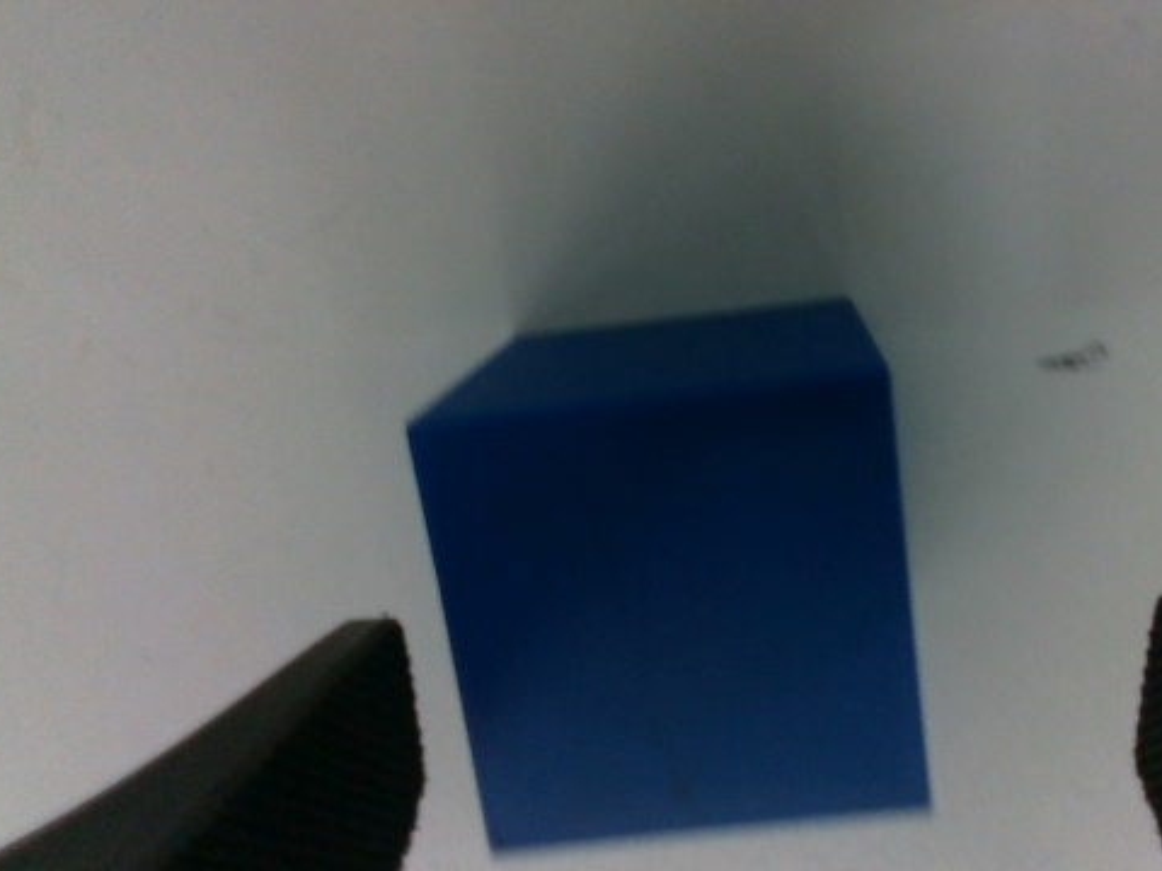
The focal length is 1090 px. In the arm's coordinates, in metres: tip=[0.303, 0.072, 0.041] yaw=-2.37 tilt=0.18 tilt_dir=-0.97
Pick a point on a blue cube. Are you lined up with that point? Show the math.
Blue cube: at (671, 581)
Spot straight below the gripper: (787, 705)
Offset right in the picture ≈ -0.013 m
Offset up in the picture ≈ 0.015 m
Picture right, in the arm's axes = (cos(yaw), sin(yaw)) = (cos(-2.37), sin(-2.37)) = (-0.717, -0.697)
Picture up, in the arm's axes = (-sin(yaw), cos(yaw)) = (0.697, -0.717)
Move = offset right × picture right + offset up × picture up = -0.013 × (-0.717, -0.697) + 0.015 × (0.697, -0.717) = (0.020, -0.002) m
Target = tip + move = (0.303, 0.072) + (0.020, -0.002) = (0.323, 0.070) m
Distance to move = √(0.020² + (-0.002)²) = 0.02010 m
Lined up (within 0.02 m)? 0.02010 ≥ 0.02, so no
